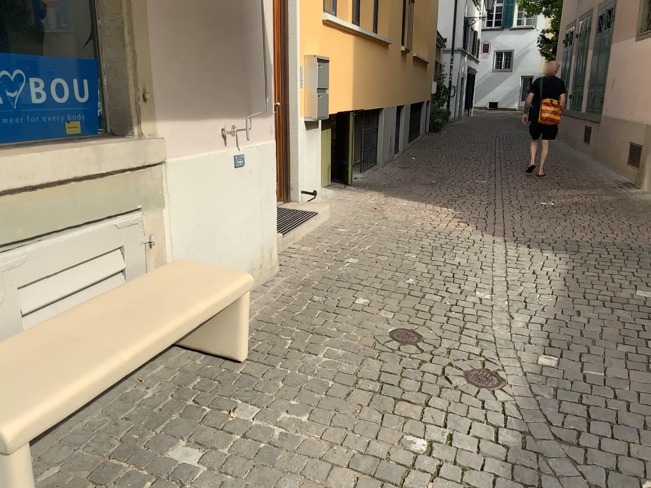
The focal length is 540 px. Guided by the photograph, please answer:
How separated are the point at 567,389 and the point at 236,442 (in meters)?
1.65

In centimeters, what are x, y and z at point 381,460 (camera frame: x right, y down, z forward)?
(24, 85, 213)

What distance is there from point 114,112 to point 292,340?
1507 millimetres

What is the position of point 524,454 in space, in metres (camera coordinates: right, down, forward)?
(0.84, 0.87, 2.23)

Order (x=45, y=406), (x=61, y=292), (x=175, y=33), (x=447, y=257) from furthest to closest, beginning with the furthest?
(x=447, y=257), (x=175, y=33), (x=61, y=292), (x=45, y=406)

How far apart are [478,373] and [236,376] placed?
124 centimetres

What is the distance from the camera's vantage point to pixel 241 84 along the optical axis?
131 inches

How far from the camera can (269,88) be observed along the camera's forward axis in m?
3.70

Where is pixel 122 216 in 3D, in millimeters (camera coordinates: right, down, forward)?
(-924, -132, 2525)

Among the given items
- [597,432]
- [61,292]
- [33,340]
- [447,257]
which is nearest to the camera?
[33,340]

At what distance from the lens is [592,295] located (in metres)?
3.88

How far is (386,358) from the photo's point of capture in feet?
9.55

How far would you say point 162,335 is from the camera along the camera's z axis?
204 cm

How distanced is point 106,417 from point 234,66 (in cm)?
206

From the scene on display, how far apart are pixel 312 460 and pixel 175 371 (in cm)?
91

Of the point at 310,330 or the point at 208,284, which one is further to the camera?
the point at 310,330

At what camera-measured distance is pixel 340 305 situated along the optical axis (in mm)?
3557

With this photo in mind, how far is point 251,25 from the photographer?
132 inches

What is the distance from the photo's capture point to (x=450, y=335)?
3.23 m

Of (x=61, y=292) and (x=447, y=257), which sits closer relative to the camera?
(x=61, y=292)

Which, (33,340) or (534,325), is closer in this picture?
(33,340)

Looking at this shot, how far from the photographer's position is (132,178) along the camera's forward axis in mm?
2545

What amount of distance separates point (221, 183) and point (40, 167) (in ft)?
4.10
